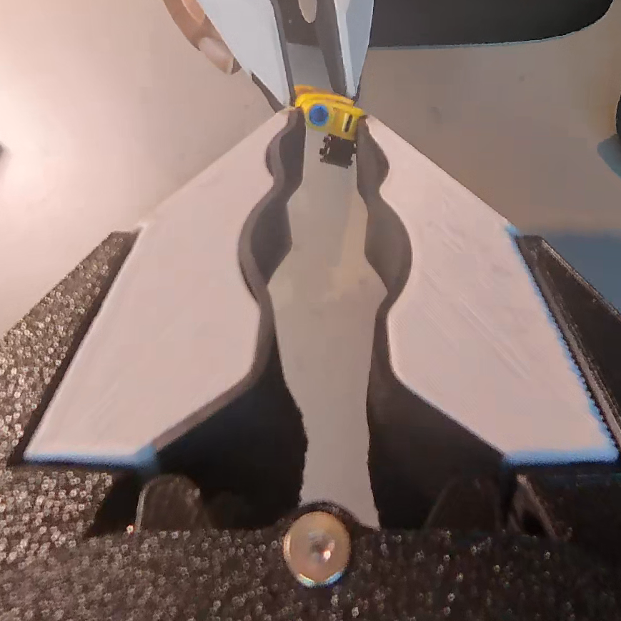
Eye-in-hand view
The spot at pixel (211, 294) or the yellow connector located at (328, 111), which one's closer? -> The spot at pixel (211, 294)
distance the yellow connector located at (328, 111) and the spot at pixel (236, 425)
Give it in inches. -> About 3.5 inches
Estimate depth: the spot at pixel (116, 63). Give it in inches. -> About 10.5 inches
Give me the range from the camera to the spot at pixel (404, 522). Give it in inches. -> About 7.2 inches
Please report the distance between the lens and the spot at pixel (559, 435). Give it in inches. -> About 2.7 inches
In this picture, how far from the camera is the spot at pixel (70, 444)? Give it in inches. -> About 2.8 inches
i need the depth for the spot at pixel (236, 425)
Give it in inches. -> About 2.9 inches
Depth estimate for the spot at pixel (151, 569), please. Give it in inches. -> About 2.3 inches
